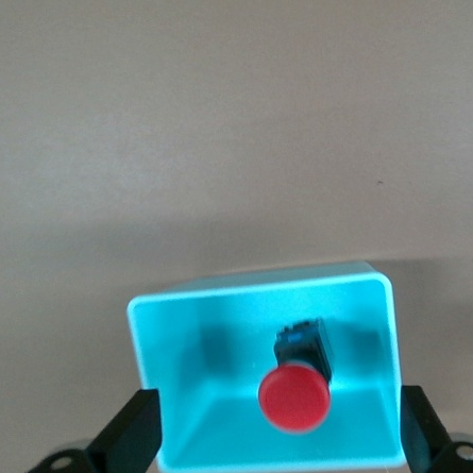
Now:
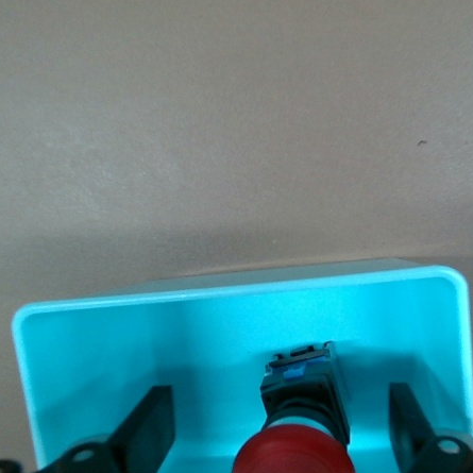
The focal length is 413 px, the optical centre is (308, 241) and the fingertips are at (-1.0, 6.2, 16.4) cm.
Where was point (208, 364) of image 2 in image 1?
[238, 334]
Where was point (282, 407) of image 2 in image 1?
[287, 359]
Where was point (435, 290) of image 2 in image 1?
[376, 288]
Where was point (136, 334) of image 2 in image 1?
[193, 314]
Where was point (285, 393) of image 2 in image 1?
[289, 351]
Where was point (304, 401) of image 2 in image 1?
[301, 355]
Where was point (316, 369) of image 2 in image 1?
[309, 336]
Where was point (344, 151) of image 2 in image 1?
[327, 188]
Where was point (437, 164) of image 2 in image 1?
[391, 197]
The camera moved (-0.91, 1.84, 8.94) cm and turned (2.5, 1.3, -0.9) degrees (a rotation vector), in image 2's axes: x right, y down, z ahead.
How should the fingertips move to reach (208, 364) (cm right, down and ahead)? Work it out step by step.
Same point in image 1: (238, 334)
Lens distortion: small
Without the rotation = (238, 334) rotated by (-2.5, -1.3, 0.9) degrees = (226, 352)
Shift in x = 226 - 208 = 18 px
Pixels from centre = 226 - 308 = -82 px
Depth = (focal length · move right - pixels from centre · move ahead) / shift = (413 · (-0.91) - (-82) · 8.94) / 18 = (-375.83 - (-733.08)) / 18 = 357.25 / 18 = 19.8 cm
Right of the camera = (x - centre x) · depth / focal length = (208 - 308) · 19.8 / 413 = -4.8 cm
Down from the camera = (y - centre y) · depth / focal length = (364 - 241) · 19.8 / 413 = 5.9 cm
From the fingertips = (right, down, depth) - fingertips = (-4.8, 5.9, 19.8) - (-1.0, 6.2, 16.4) = (-3.8, -0.3, 3.4) cm
Between the fingers? no
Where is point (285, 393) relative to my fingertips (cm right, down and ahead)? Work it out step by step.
Same point in image 1: (289, 351)
Lens distortion: small
Without the rotation = (289, 351) rotated by (-2.5, -1.3, 0.9) degrees = (277, 370)
Shift in y = 370 - 393 = -23 px
Pixels from centre = 370 - 241 = 129 px
Depth = (focal length · move down - pixels from centre · move ahead) / shift = (413 · 1.84 - 129 · 8.94) / (-23) = (759.92 - 1153.26) / (-23) = -393.34 / (-23) = 17.1 cm
Right of the camera = (x - centre x) · depth / focal length = (285 - 308) · 17.1 / 413 = -1.0 cm
Down from the camera = (y - centre y) · depth / focal length = (393 - 241) · 17.1 / 413 = 6.3 cm
From the fingertips = (right, down, depth) - fingertips = (-1.0, 6.3, 17.1) - (-1.0, 6.2, 16.4) = (0.0, 0.1, 0.7) cm
Between the fingers? maybe
